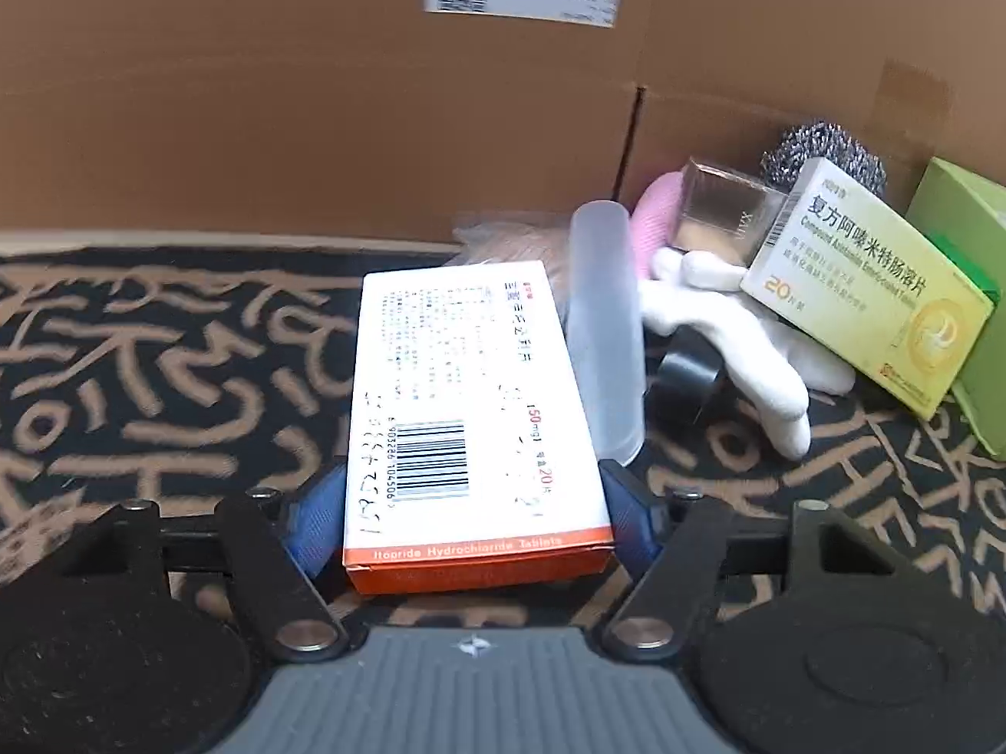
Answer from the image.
the white-and-orange box width, estimated: 2in
distance camera to the white-and-orange box: 5in
depth of the patterned cloth: 6in
